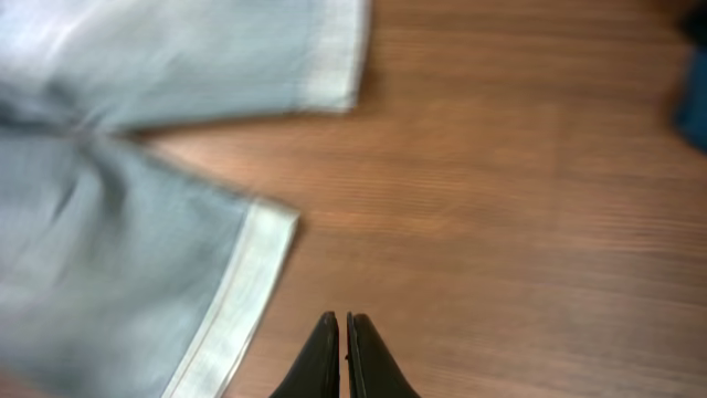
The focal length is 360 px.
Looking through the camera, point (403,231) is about 0.253 m away.
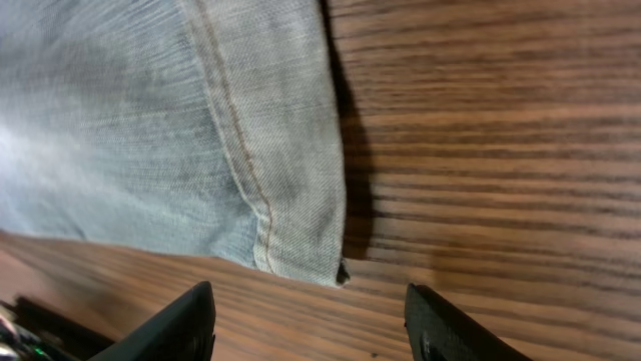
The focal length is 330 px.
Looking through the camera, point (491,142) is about 0.071 m away.
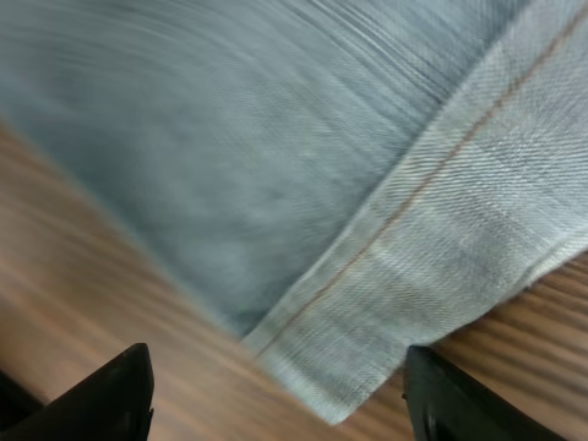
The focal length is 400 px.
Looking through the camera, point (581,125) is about 0.068 m away.
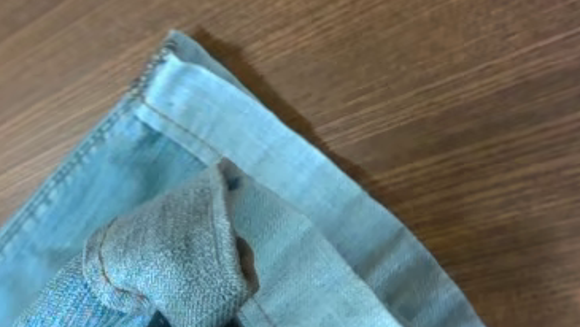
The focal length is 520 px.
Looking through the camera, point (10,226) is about 0.252 m away.
